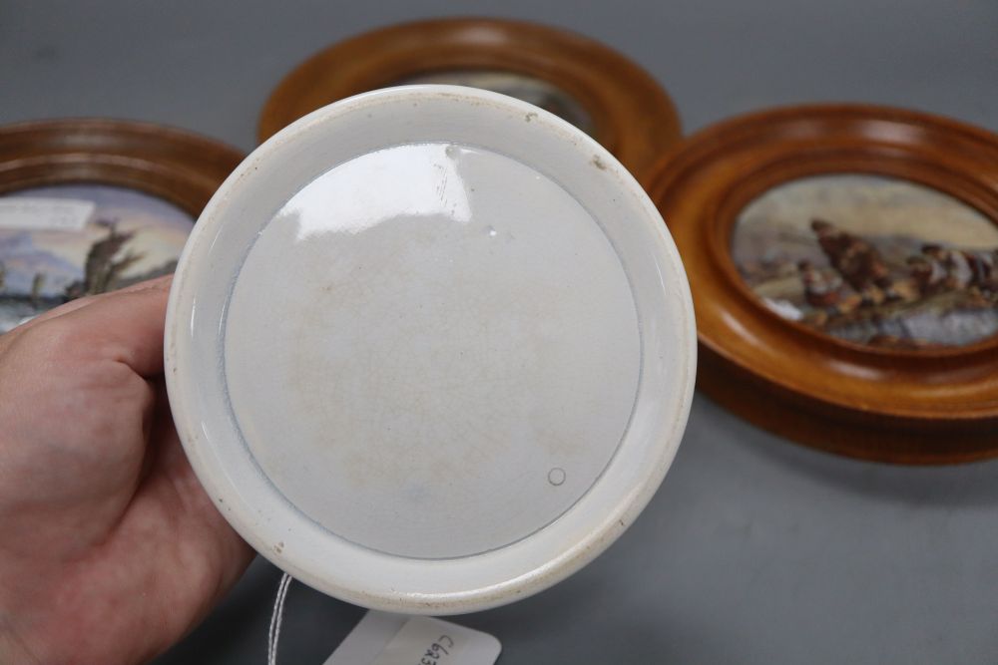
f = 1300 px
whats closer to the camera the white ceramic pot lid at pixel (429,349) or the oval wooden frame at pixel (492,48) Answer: It looks like the white ceramic pot lid is nearer.
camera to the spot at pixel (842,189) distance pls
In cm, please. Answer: 42.9 cm or so.
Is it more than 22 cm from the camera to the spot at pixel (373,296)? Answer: yes
